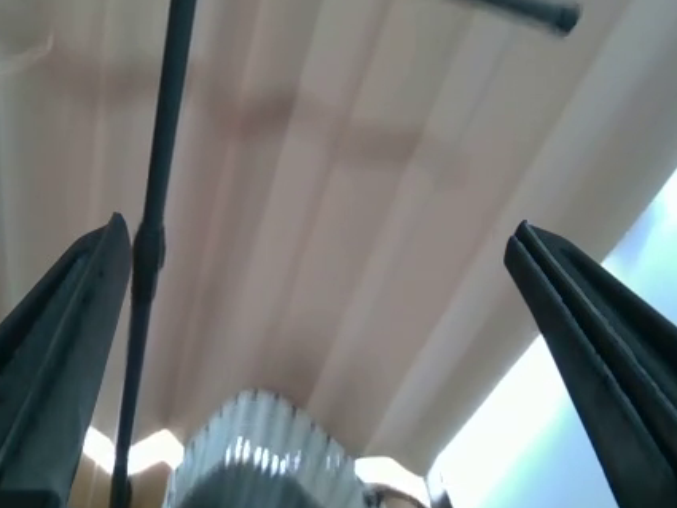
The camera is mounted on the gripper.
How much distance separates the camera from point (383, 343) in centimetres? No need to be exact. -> Roughly 107 cm
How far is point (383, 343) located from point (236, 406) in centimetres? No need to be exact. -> Roughly 37 cm
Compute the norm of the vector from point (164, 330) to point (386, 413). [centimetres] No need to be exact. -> Roughly 58 cm
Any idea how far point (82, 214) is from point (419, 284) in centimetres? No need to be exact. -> Roughly 60 cm
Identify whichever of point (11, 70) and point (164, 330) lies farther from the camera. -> Point (164, 330)
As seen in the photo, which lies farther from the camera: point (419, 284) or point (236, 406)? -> Point (419, 284)
